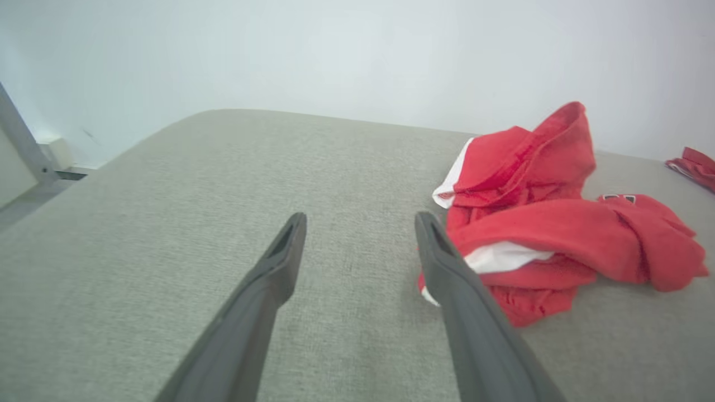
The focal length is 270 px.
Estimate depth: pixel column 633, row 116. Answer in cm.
59.2

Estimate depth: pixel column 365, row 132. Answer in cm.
40.8

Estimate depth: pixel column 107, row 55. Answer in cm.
57.9

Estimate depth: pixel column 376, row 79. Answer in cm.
59.4

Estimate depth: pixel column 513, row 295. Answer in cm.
17.3

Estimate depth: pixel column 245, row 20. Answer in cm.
54.1

